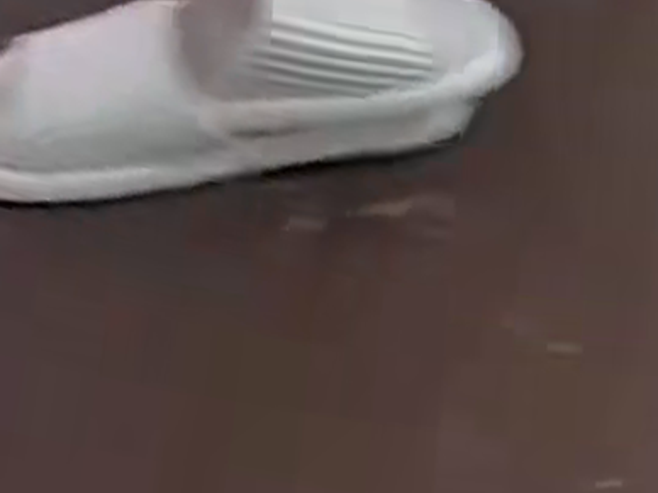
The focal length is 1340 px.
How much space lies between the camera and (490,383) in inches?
24.39

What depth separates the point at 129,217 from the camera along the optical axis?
0.637 m

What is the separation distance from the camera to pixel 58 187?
0.632 metres

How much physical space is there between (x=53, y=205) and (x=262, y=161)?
0.321ft

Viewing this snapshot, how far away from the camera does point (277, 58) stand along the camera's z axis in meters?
0.613

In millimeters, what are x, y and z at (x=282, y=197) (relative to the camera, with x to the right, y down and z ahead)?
(-22, -24, 649)

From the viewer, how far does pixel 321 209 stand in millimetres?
649

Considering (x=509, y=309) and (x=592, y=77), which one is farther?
(x=592, y=77)

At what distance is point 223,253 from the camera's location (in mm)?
637

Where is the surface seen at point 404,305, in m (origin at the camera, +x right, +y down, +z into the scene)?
(0.035, 0.028, 0.631)

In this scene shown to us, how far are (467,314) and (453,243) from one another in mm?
36

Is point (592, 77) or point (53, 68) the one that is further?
point (592, 77)

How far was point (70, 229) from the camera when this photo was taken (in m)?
0.629

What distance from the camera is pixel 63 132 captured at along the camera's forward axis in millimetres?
644

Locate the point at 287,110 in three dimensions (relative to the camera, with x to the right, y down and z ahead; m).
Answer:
(-0.019, -0.063, 0.626)

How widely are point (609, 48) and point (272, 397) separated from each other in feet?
1.381

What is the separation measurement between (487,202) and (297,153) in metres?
0.095

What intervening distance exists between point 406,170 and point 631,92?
30.4 cm

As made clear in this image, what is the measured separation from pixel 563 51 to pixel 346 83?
0.323m

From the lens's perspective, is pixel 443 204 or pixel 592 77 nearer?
pixel 443 204

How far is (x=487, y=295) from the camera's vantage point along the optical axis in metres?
0.634
